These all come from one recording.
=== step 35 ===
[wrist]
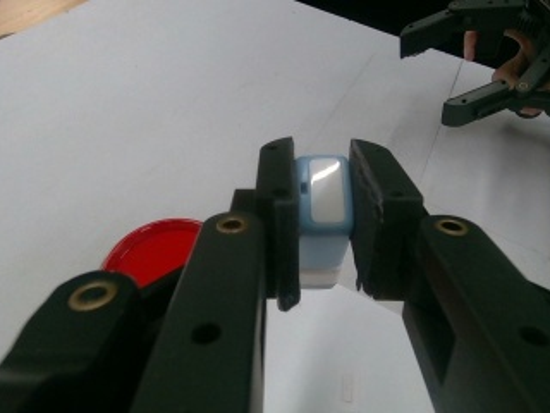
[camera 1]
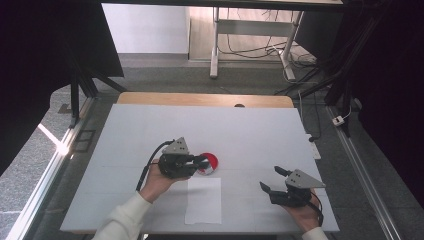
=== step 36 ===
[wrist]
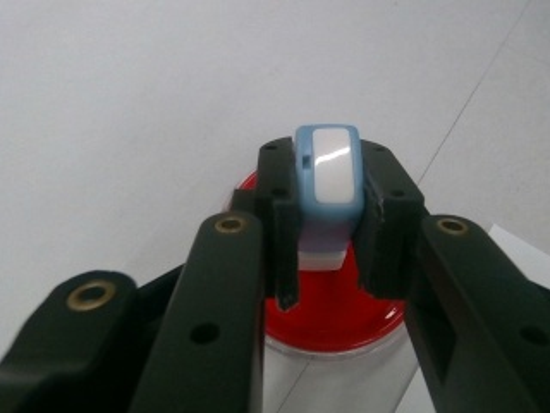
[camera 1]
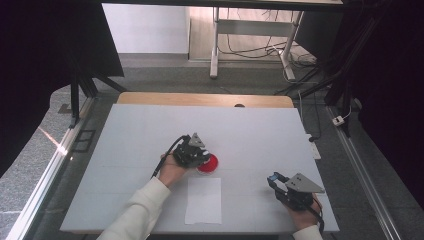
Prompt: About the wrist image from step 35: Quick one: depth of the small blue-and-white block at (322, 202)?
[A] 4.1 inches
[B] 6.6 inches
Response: [A] 4.1 inches

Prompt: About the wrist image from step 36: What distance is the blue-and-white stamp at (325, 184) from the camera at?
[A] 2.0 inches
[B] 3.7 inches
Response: [B] 3.7 inches

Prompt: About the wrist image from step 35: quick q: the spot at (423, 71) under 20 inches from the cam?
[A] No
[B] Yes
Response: [B] Yes

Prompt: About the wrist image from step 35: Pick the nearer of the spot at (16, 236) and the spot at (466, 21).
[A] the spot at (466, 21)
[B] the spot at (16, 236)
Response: [B] the spot at (16, 236)

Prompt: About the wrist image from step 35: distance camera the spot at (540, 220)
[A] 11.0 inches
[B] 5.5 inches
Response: [A] 11.0 inches

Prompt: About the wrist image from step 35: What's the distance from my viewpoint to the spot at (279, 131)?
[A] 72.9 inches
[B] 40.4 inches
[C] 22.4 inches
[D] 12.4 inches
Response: [D] 12.4 inches

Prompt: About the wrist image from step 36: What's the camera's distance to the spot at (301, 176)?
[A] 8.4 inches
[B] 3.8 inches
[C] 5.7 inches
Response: [B] 3.8 inches

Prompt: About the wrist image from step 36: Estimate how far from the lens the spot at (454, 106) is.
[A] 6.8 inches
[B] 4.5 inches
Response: [A] 6.8 inches

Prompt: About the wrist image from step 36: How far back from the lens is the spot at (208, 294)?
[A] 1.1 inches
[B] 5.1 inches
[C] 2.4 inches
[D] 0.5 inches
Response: [C] 2.4 inches

